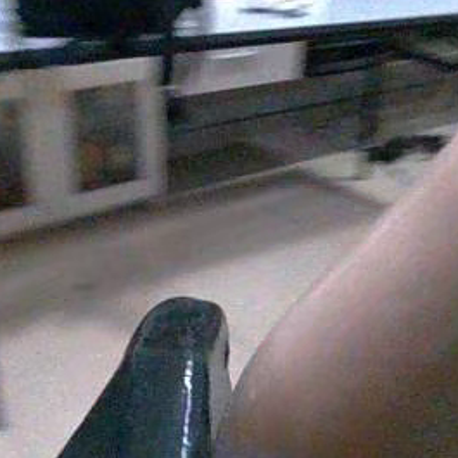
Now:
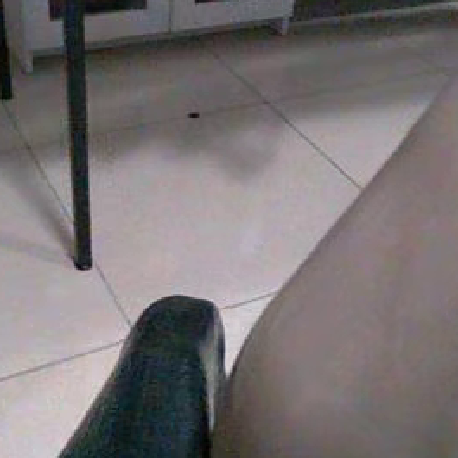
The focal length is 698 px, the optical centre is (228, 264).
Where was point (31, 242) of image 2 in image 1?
out of view
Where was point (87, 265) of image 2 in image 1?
out of view
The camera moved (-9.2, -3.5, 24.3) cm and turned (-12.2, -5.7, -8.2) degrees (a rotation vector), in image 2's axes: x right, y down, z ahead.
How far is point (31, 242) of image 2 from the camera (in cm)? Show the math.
Match in image 1: out of view, so can't triangulate
Estimated depth ≈ 107.2 cm
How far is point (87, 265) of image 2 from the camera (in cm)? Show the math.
Match in image 1: out of view, so can't triangulate
Estimated depth ≈ 103.6 cm
